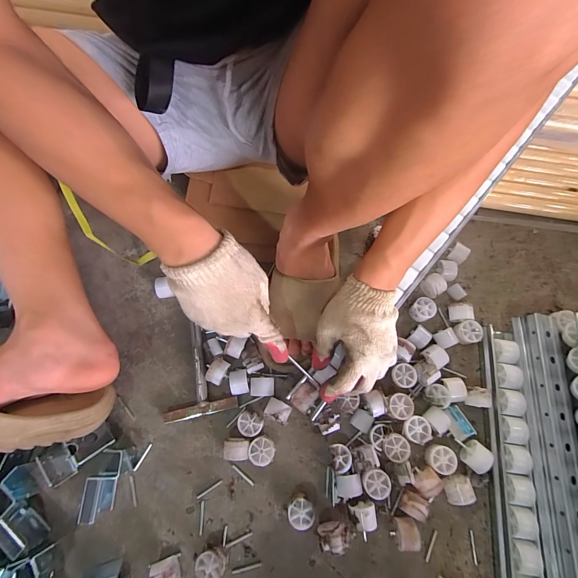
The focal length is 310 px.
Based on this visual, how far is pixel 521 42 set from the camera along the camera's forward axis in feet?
0.40

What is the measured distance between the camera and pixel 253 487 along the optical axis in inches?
16.81

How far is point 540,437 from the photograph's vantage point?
1.331 ft

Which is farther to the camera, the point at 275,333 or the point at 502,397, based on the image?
the point at 502,397

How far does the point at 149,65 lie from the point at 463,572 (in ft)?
2.37

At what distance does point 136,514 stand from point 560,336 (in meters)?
0.62

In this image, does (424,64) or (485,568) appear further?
(485,568)

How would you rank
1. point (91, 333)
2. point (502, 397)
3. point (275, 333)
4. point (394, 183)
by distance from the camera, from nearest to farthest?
point (394, 183), point (275, 333), point (91, 333), point (502, 397)

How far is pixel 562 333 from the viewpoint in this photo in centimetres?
43.3

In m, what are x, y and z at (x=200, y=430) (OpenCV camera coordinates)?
(-0.127, 0.203, 0.446)

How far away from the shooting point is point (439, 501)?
16.72 inches

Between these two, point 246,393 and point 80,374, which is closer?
point 80,374

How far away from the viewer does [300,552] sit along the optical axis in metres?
0.41

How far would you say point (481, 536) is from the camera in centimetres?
41.1

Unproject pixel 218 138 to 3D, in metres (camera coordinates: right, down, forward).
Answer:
(-0.096, -0.207, 0.427)

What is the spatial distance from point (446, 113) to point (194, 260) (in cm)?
22.0

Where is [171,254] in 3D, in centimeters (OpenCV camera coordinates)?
(-10.8, -3.2, 28.6)

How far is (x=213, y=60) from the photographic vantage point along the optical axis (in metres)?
0.33

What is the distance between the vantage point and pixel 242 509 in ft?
1.37

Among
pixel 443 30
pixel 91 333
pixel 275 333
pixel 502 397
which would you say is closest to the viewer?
pixel 443 30

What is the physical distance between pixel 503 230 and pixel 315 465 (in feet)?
1.70

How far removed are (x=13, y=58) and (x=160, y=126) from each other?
202 millimetres

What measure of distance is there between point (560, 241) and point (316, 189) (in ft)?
1.75
